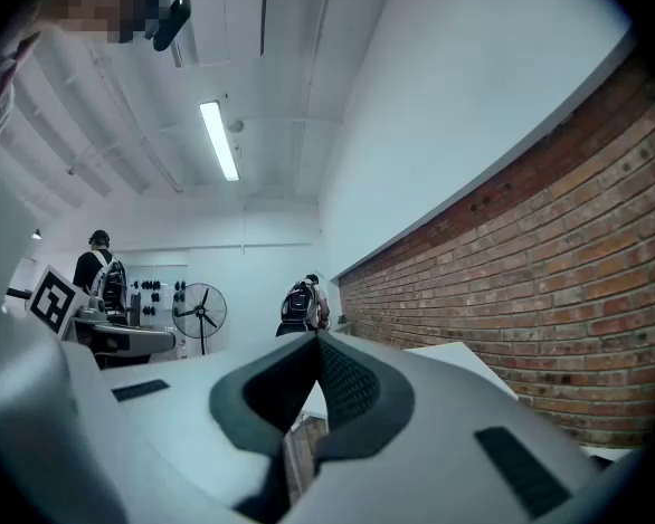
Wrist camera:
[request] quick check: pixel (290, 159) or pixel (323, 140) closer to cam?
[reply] pixel (323, 140)
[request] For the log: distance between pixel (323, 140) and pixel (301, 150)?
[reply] 1.2 feet
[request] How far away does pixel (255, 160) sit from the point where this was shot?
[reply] 7.4 feet
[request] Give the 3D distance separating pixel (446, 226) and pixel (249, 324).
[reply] 9.2 feet
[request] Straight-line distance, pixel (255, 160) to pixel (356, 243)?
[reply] 6.9 feet
